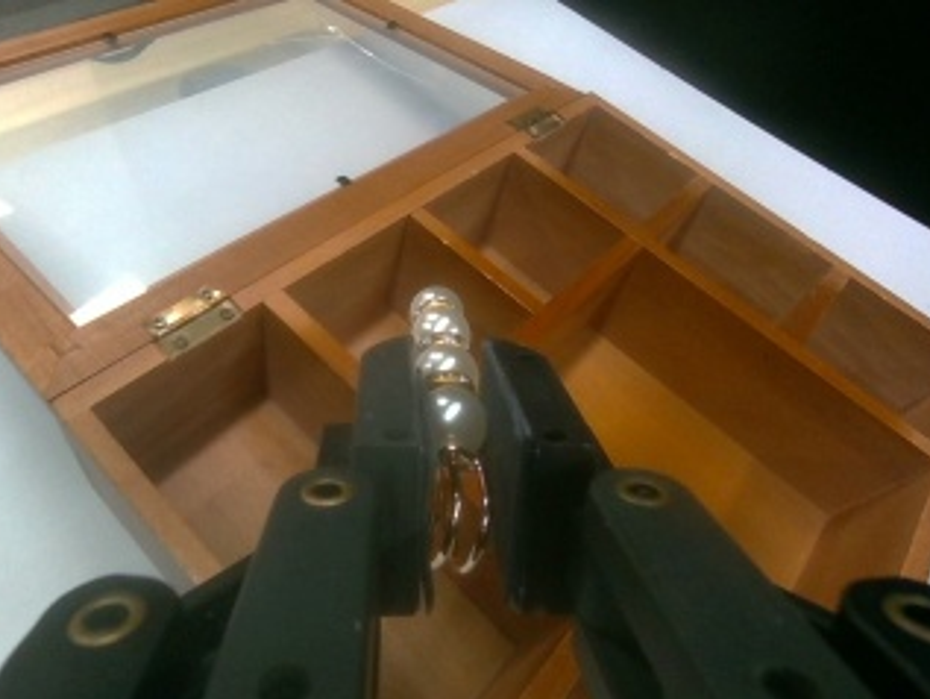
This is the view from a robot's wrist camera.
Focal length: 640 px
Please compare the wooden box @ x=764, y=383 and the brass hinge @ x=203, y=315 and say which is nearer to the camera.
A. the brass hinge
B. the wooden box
A

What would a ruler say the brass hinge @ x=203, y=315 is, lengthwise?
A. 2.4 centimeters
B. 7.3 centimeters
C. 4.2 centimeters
A

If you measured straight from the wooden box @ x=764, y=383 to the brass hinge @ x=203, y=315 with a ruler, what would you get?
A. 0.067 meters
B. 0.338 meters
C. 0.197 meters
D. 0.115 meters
C

